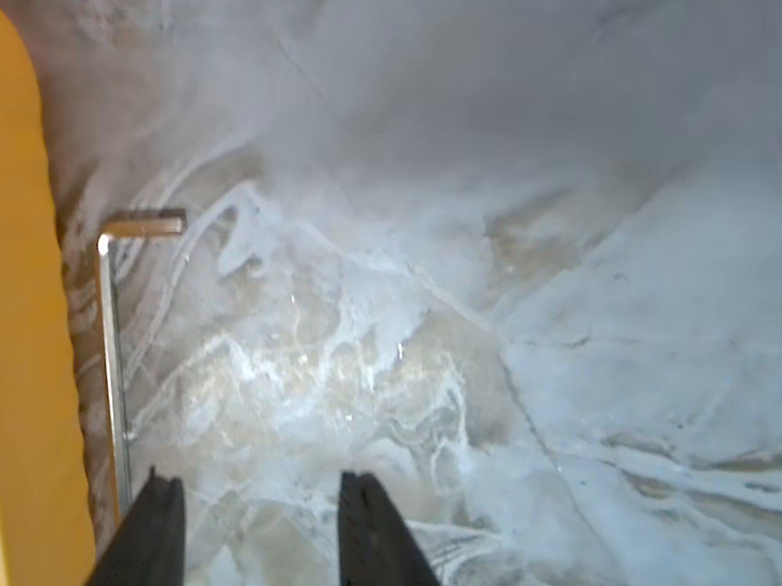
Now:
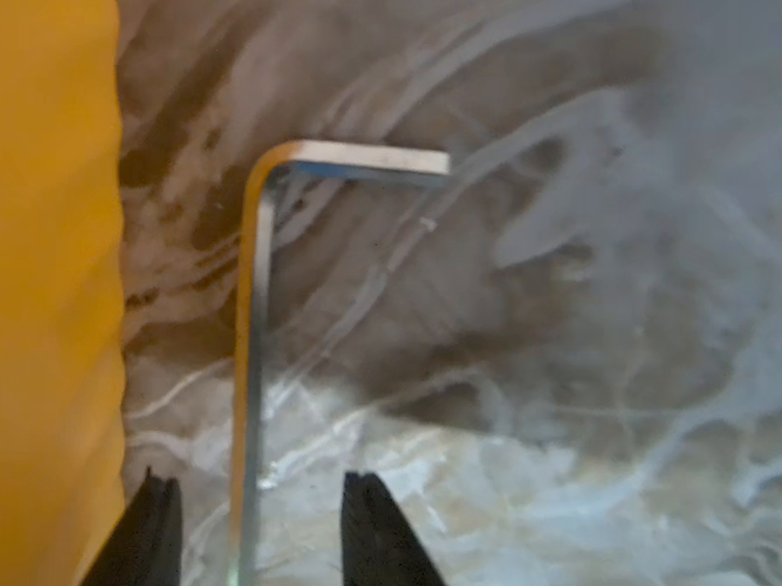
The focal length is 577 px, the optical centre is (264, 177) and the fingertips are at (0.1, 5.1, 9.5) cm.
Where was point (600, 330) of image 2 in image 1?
[277, 302]
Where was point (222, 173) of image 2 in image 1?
[85, 245]
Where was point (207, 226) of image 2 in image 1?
[81, 274]
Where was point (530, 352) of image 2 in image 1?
[248, 320]
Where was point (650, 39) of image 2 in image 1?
[257, 158]
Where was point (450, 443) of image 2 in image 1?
[223, 385]
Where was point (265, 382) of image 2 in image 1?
[122, 365]
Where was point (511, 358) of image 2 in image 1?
[240, 325]
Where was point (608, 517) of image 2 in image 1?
[312, 416]
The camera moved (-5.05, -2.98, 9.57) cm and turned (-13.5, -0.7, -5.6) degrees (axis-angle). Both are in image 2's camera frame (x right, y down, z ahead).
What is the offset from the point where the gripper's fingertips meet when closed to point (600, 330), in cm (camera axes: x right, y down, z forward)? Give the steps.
Same point in image 1: (277, 302)
Lens distortion: small
Without the rotation = (277, 302) rotated by (13.5, 0.7, 5.6) degrees = (278, 165)
Shift in x = 278 − 600 = -322 px
Pixels from centre = 278 − 264 = 14 px
Depth = (focal length × move right − pixels from centre × move ahead) ÷ shift = (577 × (-5.05) − 14 × 9.57) ÷ (-322) = (-2913.85 − 133.98) ÷ (-322) = -3047.83 ÷ (-322) = 9.5 cm
Right of the camera ≈ 5.5 cm
Down from the camera ≈ 2.3 cm
Offset = (right, down, depth) − fingertips = (5.5, 2.3, 9.5) − (0.1, 5.1, 9.5) = (5.4, -2.8, 0.0) cm
Would closing now pinch that exact spot? no
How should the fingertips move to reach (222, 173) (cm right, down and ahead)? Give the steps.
Same point in image 1: (85, 245)
Lens distortion: small
Without the rotation = (85, 245) rotated by (13.5, 0.7, 5.6) degrees = (93, 91)
Shift in x = 93 − 222 = -129 px
Pixels from centre = 93 − 264 = -171 px
Depth = (focal length × move right − pixels from centre × move ahead) ÷ shift = (577 × (-5.05) − (-171) × 9.57) ÷ (-129) = (-2913.85 − (-1636.47)) ÷ (-129) = -1277.38 ÷ (-129) = 9.9 cm
Right of the camera = (x − centre x) × depth ÷ focal length = (222 − 264) × 9.9 ÷ 577 = -0.7 cm
Down from the camera = (y − centre y) × depth ÷ focal length = (173 − 177) × 9.9 ÷ 577 = -0.1 cm
Offset = (right, down, depth) − fingertips = (-0.7, -0.1, 9.9) − (0.1, 5.1, 9.5) = (-0.8, -5.2, 0.4) cm
Would closing now pinch that exact spot? no
